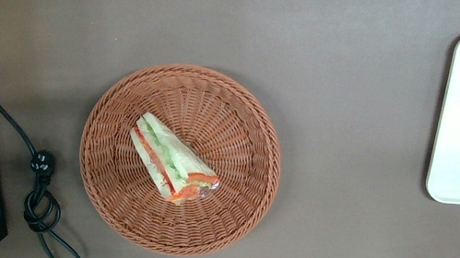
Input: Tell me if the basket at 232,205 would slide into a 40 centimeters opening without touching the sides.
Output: Yep.
